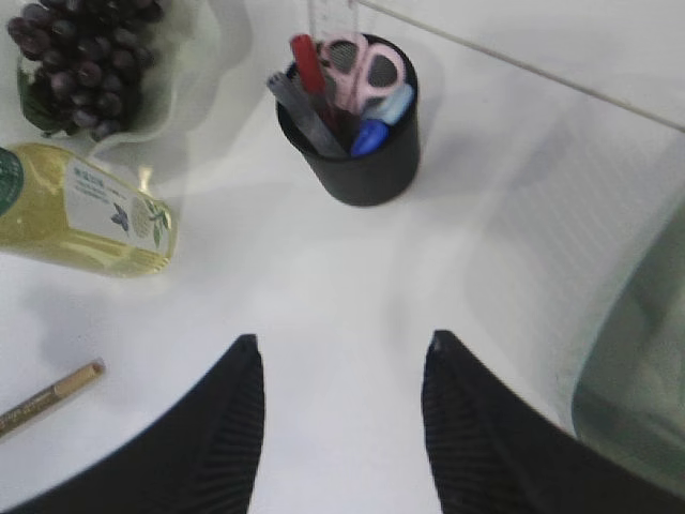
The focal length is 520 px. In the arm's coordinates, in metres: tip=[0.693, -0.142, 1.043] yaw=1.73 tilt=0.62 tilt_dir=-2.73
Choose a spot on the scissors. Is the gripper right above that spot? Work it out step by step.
Scissors: pixel (369, 66)
Spot straight below the gripper: (397, 333)
Error right in the picture ≈ -0.007 m
Error up in the picture ≈ 0.154 m
Picture right, in the arm's axes = (cos(yaw), sin(yaw)) = (cos(1.73), sin(1.73)) = (-0.159, 0.987)
Picture up, in the arm's axes = (-sin(yaw), cos(yaw)) = (-0.987, -0.159)
Move = error right * picture right + error up * picture up = -0.007 * (-0.159, 0.987) + 0.154 * (-0.987, -0.159) = (-0.151, -0.031) m
Goal = tip + move = (0.693, -0.142) + (-0.151, -0.031) = (0.542, -0.173) m
Distance to move = sqrt((-0.151)^2 + (-0.031)^2) = 0.154 m
Lined up (within 0.02 m)? 0.154 >= 0.02, so no
